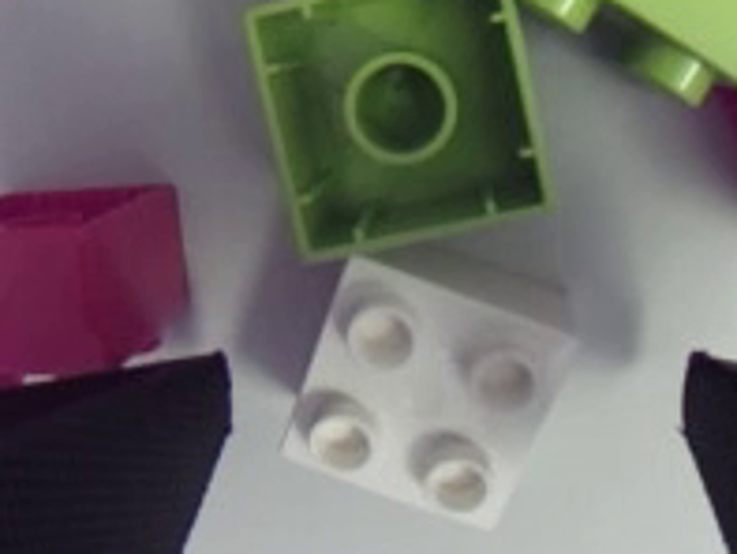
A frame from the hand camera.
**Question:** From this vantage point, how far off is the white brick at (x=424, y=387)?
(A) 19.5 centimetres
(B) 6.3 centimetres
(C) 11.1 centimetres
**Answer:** C

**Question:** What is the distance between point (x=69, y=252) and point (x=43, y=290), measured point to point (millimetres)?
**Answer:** 7 millimetres.

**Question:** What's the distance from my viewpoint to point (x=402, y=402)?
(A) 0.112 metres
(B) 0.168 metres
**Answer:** A

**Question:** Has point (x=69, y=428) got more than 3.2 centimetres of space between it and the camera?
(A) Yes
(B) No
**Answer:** A

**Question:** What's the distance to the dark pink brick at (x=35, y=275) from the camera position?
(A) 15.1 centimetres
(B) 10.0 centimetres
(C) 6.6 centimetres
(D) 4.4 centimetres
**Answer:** B

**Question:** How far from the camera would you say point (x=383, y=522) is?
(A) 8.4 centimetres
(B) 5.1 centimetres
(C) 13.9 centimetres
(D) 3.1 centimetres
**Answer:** C

